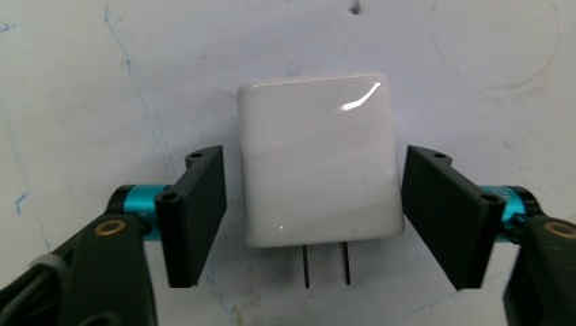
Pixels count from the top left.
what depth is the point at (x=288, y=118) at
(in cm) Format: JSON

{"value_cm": 8.7}

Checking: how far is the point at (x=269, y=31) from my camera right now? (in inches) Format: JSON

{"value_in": 4.6}

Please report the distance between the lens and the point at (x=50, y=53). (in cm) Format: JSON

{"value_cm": 11.7}

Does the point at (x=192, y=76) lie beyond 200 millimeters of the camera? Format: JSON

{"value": false}

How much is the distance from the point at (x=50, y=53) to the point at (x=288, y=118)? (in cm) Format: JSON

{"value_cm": 10.5}

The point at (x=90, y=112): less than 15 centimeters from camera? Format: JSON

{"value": true}

